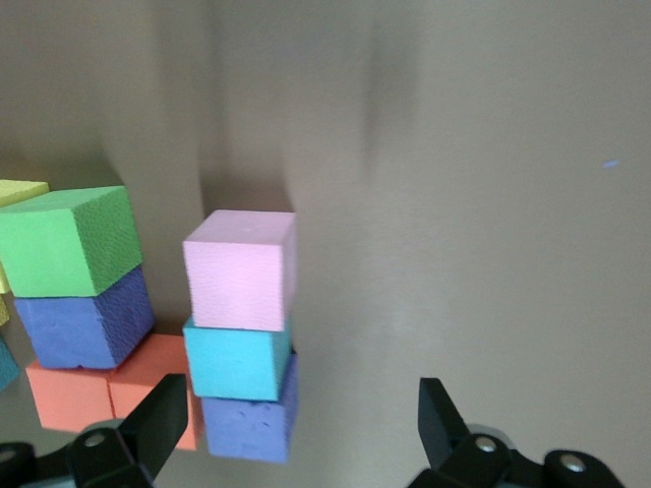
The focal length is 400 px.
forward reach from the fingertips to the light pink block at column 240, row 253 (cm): 6.8
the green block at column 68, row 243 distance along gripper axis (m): 0.085
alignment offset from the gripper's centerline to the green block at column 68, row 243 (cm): 15.2 left / 5.8 up
